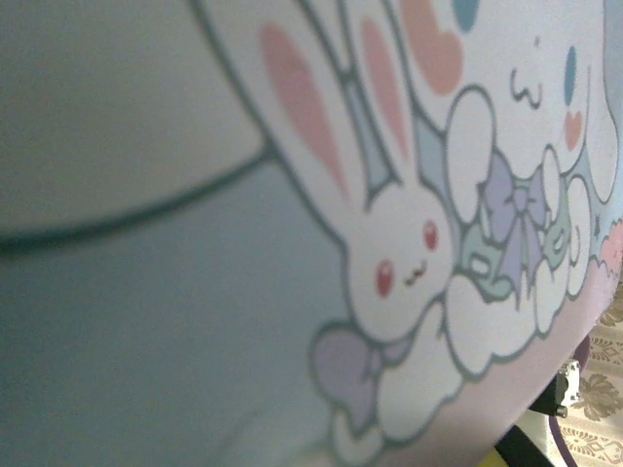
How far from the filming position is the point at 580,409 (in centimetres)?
55.6

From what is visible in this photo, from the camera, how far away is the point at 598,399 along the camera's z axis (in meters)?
0.548

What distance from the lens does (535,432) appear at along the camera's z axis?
0.168 metres

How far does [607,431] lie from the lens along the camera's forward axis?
543 mm

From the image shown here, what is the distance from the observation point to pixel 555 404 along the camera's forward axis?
162 millimetres

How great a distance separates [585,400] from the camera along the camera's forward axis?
555mm

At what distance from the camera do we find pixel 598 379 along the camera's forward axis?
0.550 meters

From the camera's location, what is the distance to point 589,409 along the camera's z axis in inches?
21.74
